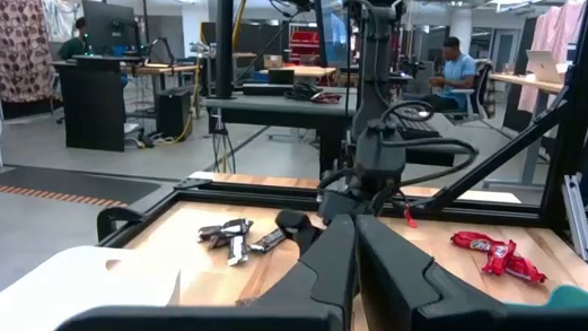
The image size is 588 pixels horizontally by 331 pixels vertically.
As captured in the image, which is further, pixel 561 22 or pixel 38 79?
pixel 38 79

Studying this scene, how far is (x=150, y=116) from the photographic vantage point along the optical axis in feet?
15.99

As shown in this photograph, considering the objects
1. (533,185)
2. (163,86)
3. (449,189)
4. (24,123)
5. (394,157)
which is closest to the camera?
(394,157)

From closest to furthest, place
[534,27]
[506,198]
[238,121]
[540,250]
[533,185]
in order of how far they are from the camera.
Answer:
[540,250] → [506,198] → [238,121] → [533,185] → [534,27]

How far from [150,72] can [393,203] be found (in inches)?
174.45

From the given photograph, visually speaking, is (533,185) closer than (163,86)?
Yes

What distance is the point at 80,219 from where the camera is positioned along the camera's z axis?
2.60 meters

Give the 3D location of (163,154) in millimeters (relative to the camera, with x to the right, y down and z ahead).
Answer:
(-1436, -125, 4158)

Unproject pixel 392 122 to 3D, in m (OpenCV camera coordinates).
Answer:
(0.122, -0.053, 0.447)

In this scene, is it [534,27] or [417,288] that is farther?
[534,27]

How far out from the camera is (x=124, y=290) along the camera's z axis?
42.8cm

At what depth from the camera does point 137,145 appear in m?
4.45

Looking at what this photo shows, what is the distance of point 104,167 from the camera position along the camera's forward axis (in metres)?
3.66

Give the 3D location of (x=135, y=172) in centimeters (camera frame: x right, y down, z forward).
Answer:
(-148.2, 6.4, 356.5)

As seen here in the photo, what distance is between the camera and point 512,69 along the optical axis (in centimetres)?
405.2

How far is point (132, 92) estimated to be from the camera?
17.734 feet

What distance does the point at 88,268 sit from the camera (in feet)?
1.40

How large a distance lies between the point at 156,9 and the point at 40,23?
5.873 feet

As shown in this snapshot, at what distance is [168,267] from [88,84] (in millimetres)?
4254

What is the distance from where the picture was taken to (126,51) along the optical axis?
4362 mm

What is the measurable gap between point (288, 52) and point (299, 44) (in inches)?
7.45

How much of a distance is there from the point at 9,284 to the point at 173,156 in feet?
7.40

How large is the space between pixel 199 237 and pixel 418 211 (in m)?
0.40
